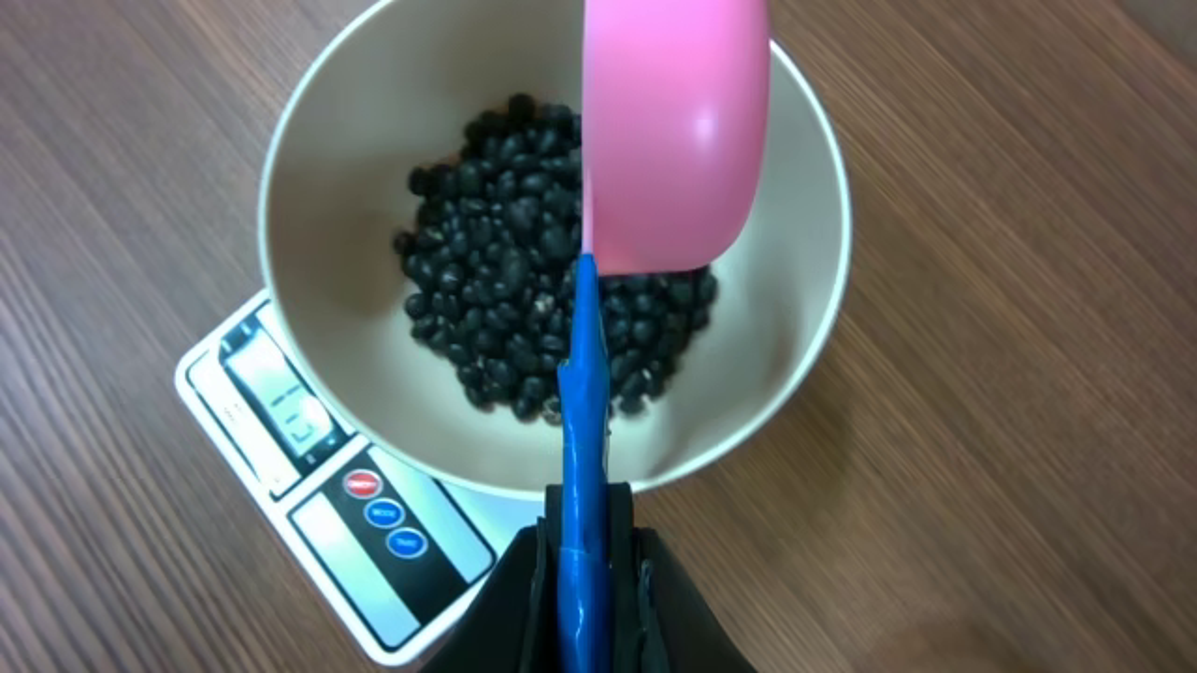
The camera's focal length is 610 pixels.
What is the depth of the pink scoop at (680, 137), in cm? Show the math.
Real size ≈ 3.4 cm
Endpoints: (584, 137), (764, 137)
Size in pixels = 764 - 584 = 180 px
Depth = focal length · real size / size in pixels = 610 · 3.4 / 180 = 11.5 cm
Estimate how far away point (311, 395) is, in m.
0.241
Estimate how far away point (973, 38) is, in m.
0.307
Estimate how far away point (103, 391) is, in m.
0.259
